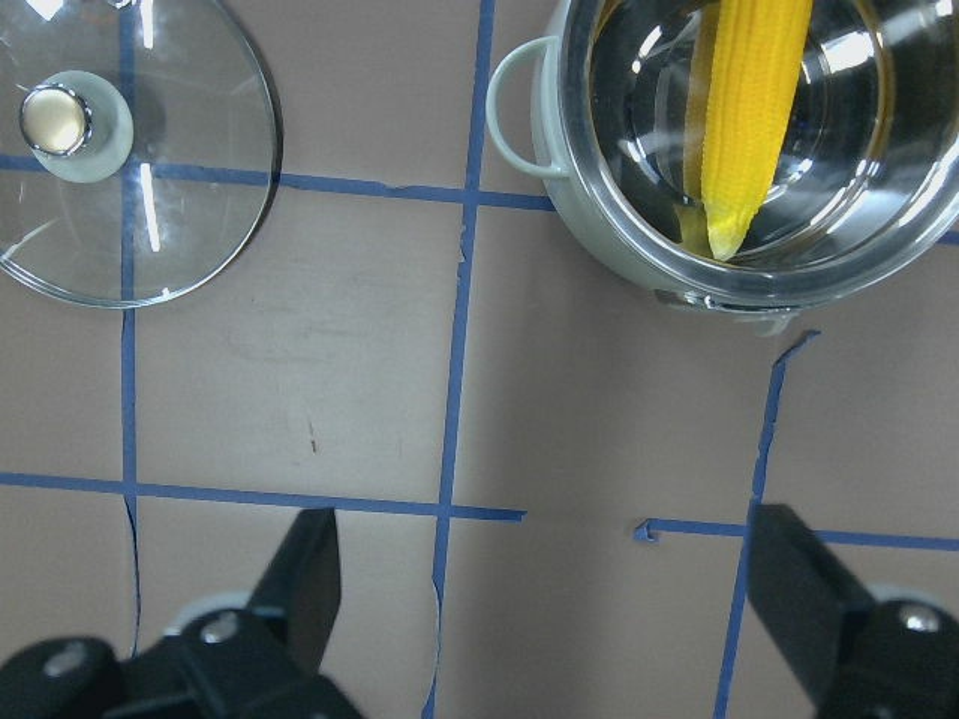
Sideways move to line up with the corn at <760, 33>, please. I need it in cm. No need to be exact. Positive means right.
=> 14
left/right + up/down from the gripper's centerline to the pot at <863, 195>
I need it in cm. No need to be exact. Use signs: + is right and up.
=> (21, 8)
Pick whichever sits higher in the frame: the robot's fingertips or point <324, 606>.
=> The robot's fingertips.
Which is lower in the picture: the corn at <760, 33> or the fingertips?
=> The fingertips.
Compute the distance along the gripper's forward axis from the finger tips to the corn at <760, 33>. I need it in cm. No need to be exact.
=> 29
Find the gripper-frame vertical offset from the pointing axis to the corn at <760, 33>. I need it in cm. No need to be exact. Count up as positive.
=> 17
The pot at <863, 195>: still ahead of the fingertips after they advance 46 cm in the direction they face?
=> No.
